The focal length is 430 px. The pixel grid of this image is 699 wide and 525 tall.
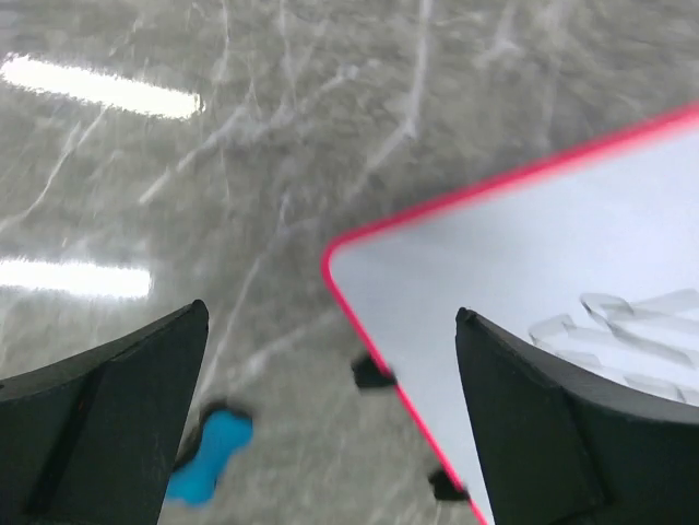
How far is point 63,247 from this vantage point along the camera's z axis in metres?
0.244

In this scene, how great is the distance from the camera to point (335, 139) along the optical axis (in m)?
0.275

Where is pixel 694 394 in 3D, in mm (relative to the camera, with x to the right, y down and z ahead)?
(208, 77, 254)

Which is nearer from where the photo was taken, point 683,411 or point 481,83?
point 683,411

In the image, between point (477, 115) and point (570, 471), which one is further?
point (477, 115)

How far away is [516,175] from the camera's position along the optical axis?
0.210m

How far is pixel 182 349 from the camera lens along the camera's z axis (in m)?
0.128

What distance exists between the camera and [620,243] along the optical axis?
21.4 centimetres

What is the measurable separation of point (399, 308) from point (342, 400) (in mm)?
107

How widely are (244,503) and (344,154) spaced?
27.7 cm

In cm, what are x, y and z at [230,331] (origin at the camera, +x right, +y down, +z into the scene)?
(-7.9, 4.5, 29.0)

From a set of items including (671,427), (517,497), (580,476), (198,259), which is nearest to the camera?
(671,427)

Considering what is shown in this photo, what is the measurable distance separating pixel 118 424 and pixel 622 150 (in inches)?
8.55

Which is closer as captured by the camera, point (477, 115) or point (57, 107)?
point (57, 107)

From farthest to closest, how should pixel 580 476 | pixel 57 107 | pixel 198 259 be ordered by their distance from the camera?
pixel 198 259
pixel 57 107
pixel 580 476

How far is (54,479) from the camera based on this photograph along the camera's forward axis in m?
0.072

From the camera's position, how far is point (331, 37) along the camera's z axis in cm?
25.7

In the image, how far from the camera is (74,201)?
240mm

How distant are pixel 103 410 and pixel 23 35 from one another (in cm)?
22.3

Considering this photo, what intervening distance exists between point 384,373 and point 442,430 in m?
0.072

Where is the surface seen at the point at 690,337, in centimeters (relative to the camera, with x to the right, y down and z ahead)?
(19.0, 4.0, 23.4)

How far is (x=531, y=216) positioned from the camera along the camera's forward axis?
0.714 feet

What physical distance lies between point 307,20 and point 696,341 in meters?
0.287
